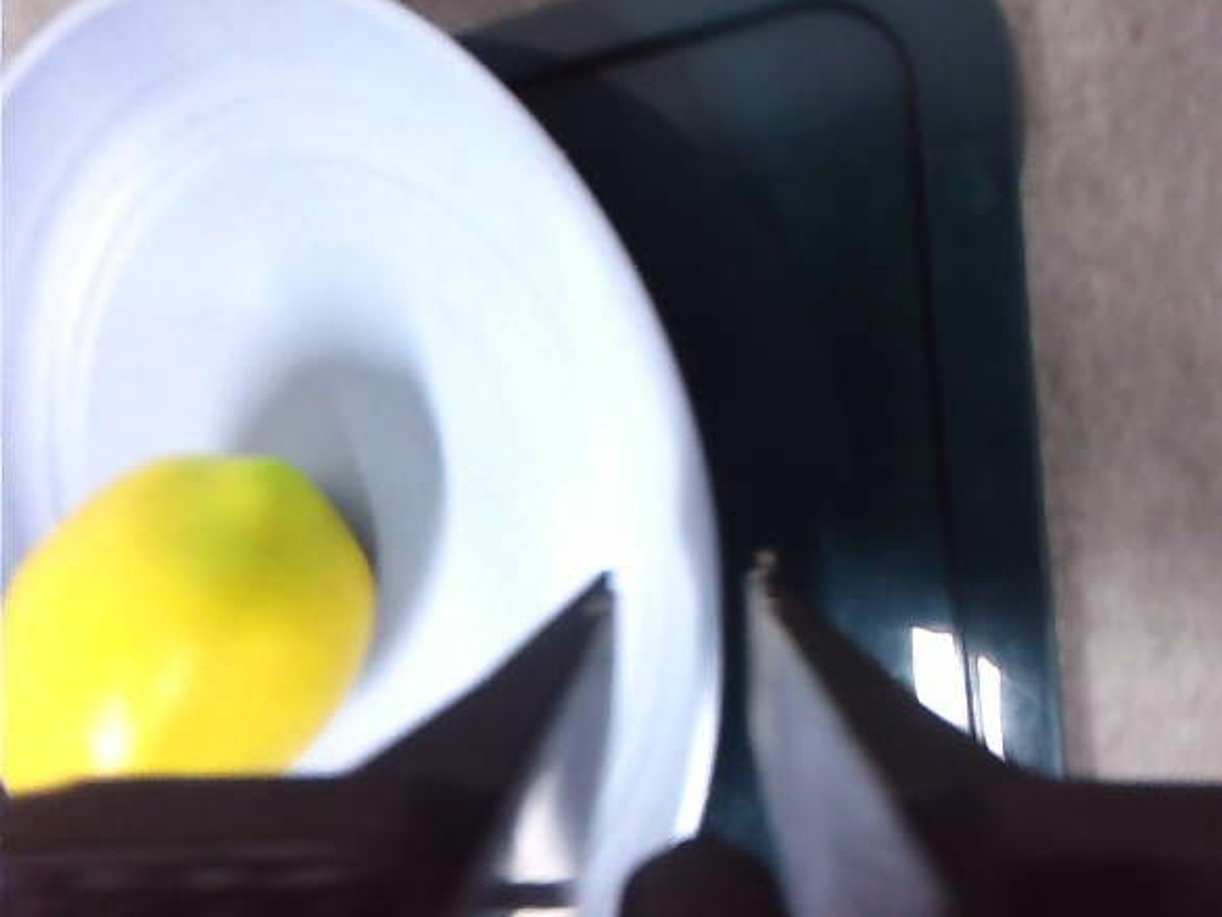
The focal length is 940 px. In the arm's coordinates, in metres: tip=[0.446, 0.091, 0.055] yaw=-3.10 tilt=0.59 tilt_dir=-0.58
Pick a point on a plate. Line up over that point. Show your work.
Plate: pixel (299, 239)
Going straight down, the gripper lands at: (704, 632)
Gap right in the picture ≈ -0.089 m
Gap up in the picture ≈ 0.058 m
Picture right, in the arm's axes = (cos(yaw), sin(yaw)) = (cos(-3.10), sin(-3.10)) = (-0.999, -0.042)
Picture up, in the arm's axes = (-sin(yaw), cos(yaw)) = (0.042, -0.999)
Move = gap right × picture right + gap up × picture up = -0.089 × (-0.999, -0.042) + 0.058 × (0.042, -0.999) = (0.091, -0.054) m
Goal = tip + move = (0.446, 0.091) + (0.091, -0.054) = (0.537, 0.037) m
Distance to move = √(0.091² + (-0.054)²) = 0.106 m
Already lined up (within 0.02 m)? 0.106 ≥ 0.02, so no
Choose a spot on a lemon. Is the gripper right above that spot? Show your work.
Lemon: pixel (189, 623)
Going straight down, the gripper lands at: (704, 632)
Gap right in the picture ≈ -0.072 m
Gap up in the picture ≈ -0.003 m
Picture right, in the arm's axes = (cos(yaw), sin(yaw)) = (cos(-3.10), sin(-3.10)) = (-0.999, -0.042)
Picture up, in the arm's axes = (-sin(yaw), cos(yaw)) = (0.042, -0.999)
Move = gap right × picture right + gap up × picture up = -0.072 × (-0.999, -0.042) + (-0.003) × (0.042, -0.999) = (0.072, 0.006) m
Goal = tip + move = (0.446, 0.091) + (0.072, 0.006) = (0.518, 0.097) m
Distance to move = √(0.072² + 0.006²) = 0.072 m
Lined up (within 0.02 m)? 0.072 ≥ 0.02, so no
